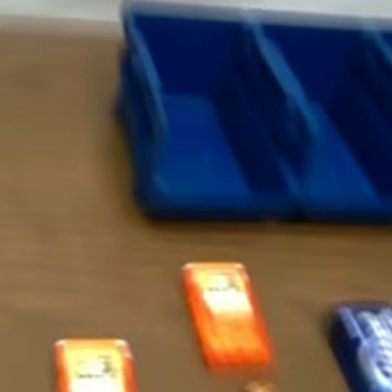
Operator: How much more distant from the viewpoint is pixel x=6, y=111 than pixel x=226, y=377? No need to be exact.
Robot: 13 centimeters
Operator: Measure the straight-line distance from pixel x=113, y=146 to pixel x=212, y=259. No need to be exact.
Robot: 12 centimeters
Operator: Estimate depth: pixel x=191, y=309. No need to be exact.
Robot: 38 centimeters
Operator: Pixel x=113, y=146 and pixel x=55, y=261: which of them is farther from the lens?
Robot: pixel x=113, y=146
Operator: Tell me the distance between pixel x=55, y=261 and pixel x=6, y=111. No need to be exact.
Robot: 16 centimeters
